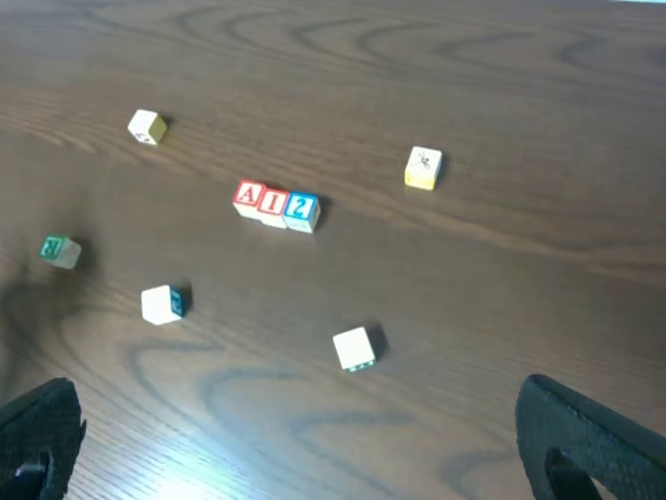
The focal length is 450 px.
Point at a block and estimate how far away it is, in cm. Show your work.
Pixel: (423, 164)
Opposite edges: (418, 186), (427, 148)
Apparent size = √((427 - 418)² + (186 - 148)²) = 39 px
Physical size ≈ 4.0 cm
Depth = focal length × physical size / apparent size = 450 × 4.0 / 39 = 46.2 cm
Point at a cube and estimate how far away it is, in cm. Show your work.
Pixel: (303, 206)
Opposite edges: (297, 230), (306, 194)
Apparent size = √((306 - 297)² + (230 - 194)²) = 37 px
Physical size ≈ 4.0 cm
Depth = focal length × physical size / apparent size = 450 × 4.0 / 37 = 48.6 cm
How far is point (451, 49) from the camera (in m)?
0.549
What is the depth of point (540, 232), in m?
0.437
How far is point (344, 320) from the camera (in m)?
0.445
